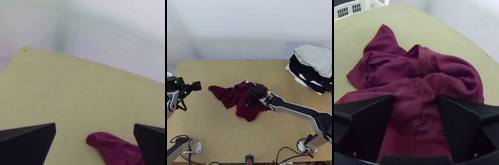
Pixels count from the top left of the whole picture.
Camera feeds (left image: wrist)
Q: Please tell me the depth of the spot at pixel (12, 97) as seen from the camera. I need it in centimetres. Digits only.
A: 32.3
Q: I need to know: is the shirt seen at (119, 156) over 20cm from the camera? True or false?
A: True
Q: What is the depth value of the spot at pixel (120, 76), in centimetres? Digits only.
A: 45.9
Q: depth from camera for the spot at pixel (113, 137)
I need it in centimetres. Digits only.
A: 27.3
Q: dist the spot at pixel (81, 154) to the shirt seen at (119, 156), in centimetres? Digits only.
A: 8.4
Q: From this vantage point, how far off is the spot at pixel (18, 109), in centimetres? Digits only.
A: 30.5
